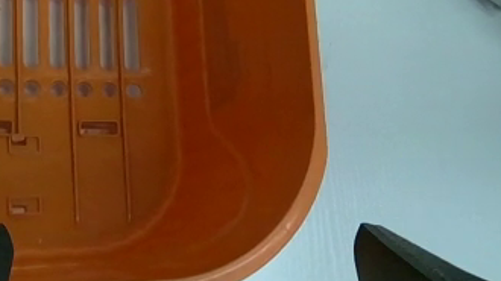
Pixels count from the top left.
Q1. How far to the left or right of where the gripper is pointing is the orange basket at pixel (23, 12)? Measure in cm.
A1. 10.0 left

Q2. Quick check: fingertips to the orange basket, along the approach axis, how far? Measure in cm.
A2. 22.5

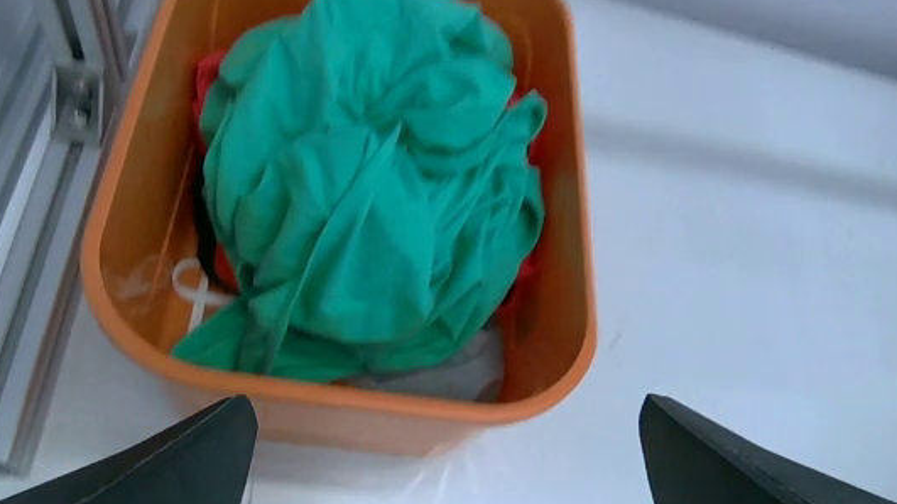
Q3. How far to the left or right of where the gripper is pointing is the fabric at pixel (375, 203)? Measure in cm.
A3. 4.2 left

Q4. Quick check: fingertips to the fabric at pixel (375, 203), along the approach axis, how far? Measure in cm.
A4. 20.8

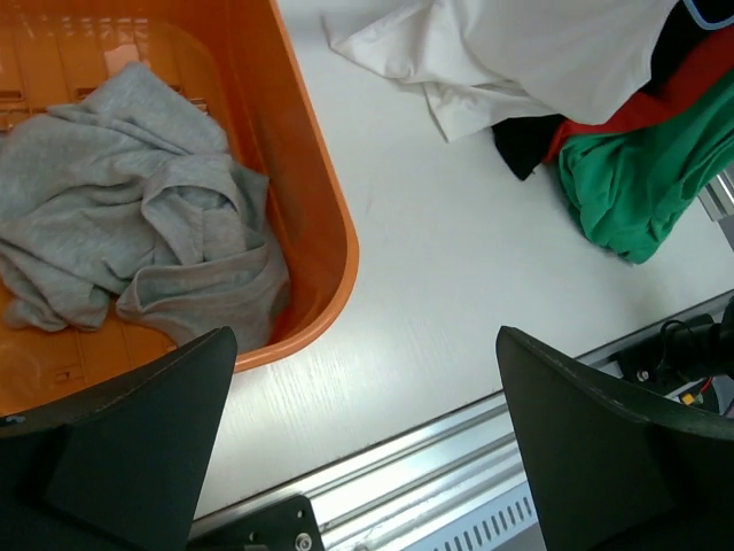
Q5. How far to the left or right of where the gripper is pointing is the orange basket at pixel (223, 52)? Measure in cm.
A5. 13.9 left

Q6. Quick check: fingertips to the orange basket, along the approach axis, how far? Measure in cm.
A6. 35.8

